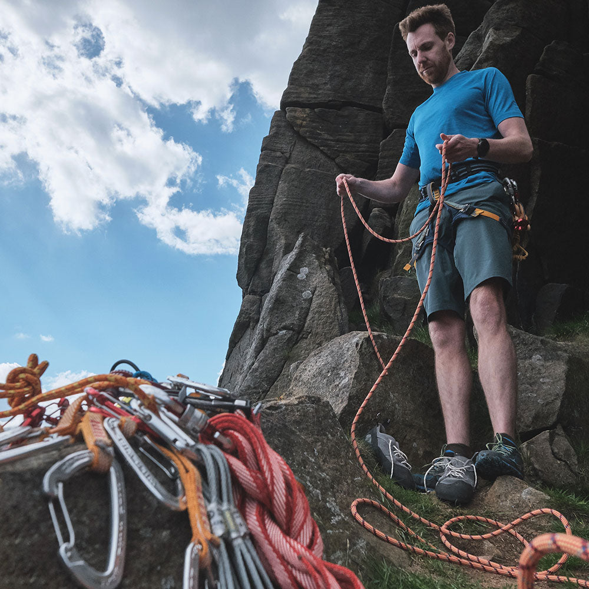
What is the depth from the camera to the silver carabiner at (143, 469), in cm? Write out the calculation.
Edge pixels: (103, 425), (185, 506)
Real span parallel to the image plane ≈ 30.0 cm
Apparent span = √((185 - 103)² + (506 - 425)²) = 115 px
Focal length ≈ 510 px
Distance from the camera = focal length · real span / apparent span = 510 · 30.0 / 115 = 133.0 cm
